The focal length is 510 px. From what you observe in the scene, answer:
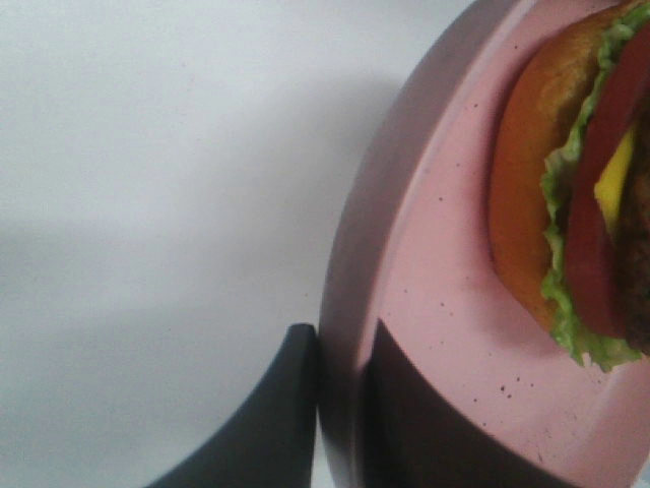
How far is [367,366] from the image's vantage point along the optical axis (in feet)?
0.304

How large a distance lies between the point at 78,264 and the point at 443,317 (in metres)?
0.136

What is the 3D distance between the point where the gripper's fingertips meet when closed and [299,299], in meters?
0.139

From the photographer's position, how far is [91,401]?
0.207m

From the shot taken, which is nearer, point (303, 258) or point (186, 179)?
point (186, 179)

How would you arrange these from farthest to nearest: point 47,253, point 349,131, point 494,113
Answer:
point 349,131 → point 47,253 → point 494,113

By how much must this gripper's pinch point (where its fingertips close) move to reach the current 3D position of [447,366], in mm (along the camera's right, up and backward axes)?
(33, -7, -19)

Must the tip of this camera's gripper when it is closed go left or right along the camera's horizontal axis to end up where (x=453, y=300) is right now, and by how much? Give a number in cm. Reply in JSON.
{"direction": "right", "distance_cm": 3.4}

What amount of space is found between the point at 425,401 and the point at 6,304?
0.531ft

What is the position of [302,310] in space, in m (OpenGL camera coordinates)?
(-0.012, -0.043, -0.261)

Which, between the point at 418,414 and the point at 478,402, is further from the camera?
the point at 478,402

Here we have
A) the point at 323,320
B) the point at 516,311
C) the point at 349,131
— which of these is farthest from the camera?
the point at 349,131

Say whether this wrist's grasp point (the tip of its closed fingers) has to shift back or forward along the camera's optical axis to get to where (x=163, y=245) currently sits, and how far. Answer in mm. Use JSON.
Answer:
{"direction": "forward", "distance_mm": 88}

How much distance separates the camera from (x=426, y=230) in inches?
4.97

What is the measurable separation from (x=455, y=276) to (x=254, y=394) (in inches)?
2.82

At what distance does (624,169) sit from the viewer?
0.115 m

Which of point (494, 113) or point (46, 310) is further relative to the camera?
point (46, 310)

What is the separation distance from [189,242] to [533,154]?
14.3 cm

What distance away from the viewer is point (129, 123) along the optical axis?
0.623 feet

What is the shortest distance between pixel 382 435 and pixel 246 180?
0.163 metres

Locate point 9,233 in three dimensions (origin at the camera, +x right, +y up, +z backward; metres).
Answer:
(-0.108, -0.002, -0.176)

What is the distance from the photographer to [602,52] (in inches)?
4.77

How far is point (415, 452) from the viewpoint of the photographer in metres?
0.068

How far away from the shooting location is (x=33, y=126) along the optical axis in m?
0.172

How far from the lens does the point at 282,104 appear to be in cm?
22.5

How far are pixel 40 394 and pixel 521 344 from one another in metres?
0.175

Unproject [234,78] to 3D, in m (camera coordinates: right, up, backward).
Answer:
(-0.037, 0.060, -0.209)
